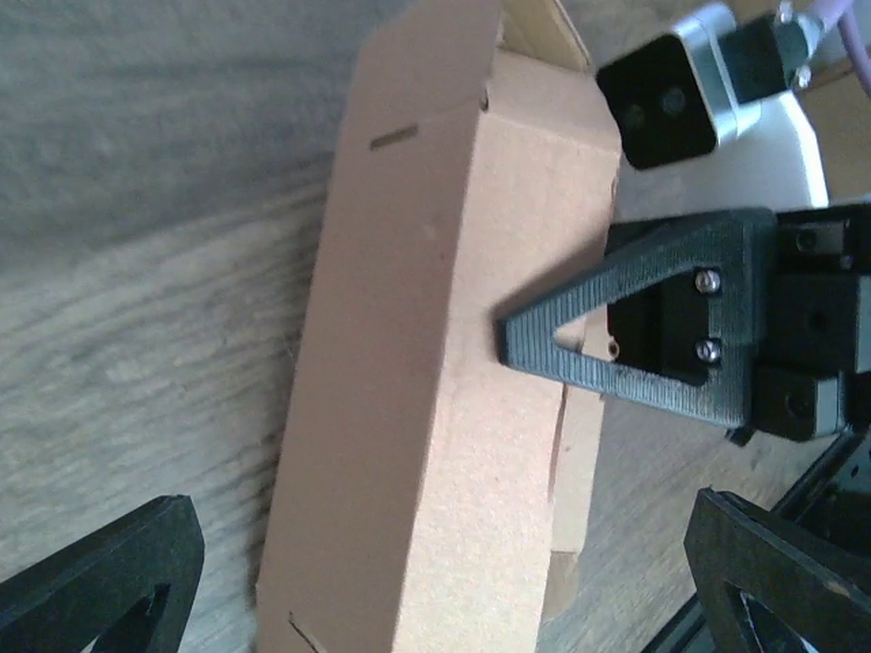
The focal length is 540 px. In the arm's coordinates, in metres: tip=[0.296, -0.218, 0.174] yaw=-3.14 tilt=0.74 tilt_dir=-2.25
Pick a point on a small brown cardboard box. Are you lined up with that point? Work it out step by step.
Small brown cardboard box: at (413, 529)
Going straight down, the gripper lands at: (261, 448)
Gap right in the picture ≈ 0.019 m
Gap up in the picture ≈ -0.014 m
Picture right, in the arm's axes = (cos(yaw), sin(yaw)) = (cos(-3.14), sin(-3.14)) = (-1.000, -0.002)
Picture up, in the arm's axes = (-sin(yaw), cos(yaw)) = (0.002, -1.000)
Move = gap right × picture right + gap up × picture up = 0.019 × (-1.000, -0.002) + (-0.014) × (0.002, -1.000) = (-0.019, 0.014) m
Target = tip + move = (0.296, -0.218) + (-0.019, 0.014) = (0.277, -0.204) m
Length of the move = √((-0.019)² + 0.014²) = 0.024 m
Lined up (within 0.02 m)? 0.024 ≥ 0.02, so no
